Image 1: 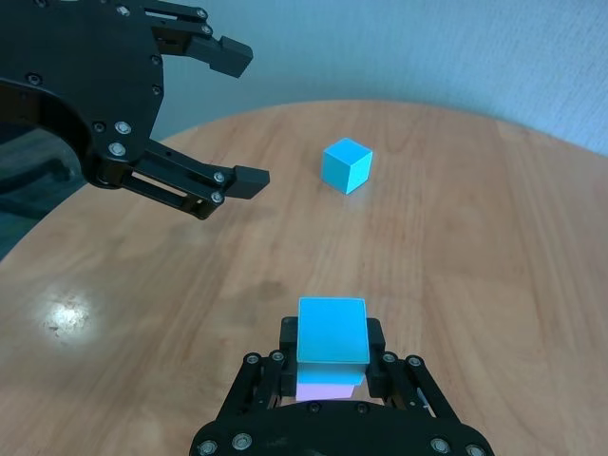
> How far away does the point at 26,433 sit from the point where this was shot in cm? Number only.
18
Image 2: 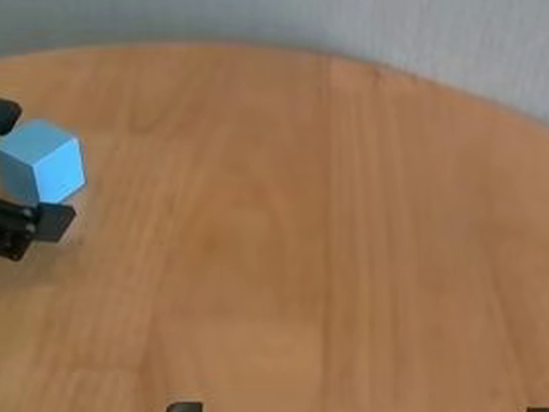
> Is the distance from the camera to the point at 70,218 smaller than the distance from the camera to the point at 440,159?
Yes
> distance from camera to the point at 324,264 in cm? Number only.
38
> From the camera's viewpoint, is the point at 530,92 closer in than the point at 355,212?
No
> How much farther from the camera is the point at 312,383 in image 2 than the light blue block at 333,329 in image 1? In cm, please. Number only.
16
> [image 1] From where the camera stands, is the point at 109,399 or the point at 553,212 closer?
point at 109,399
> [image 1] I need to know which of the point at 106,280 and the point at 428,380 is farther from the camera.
point at 106,280
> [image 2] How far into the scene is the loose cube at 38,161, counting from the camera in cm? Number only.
38
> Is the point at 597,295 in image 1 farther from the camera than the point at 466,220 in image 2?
No
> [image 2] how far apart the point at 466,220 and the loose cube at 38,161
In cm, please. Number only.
22
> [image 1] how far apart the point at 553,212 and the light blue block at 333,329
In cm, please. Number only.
26
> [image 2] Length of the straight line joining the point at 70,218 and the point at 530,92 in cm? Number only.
29
